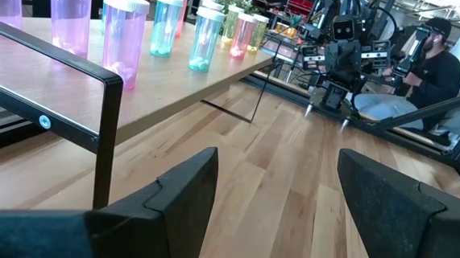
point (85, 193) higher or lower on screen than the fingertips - Lower.
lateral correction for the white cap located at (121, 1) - Left: 10 cm.
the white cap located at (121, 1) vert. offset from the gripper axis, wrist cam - Up: 7 cm.
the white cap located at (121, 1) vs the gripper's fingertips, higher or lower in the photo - Higher.
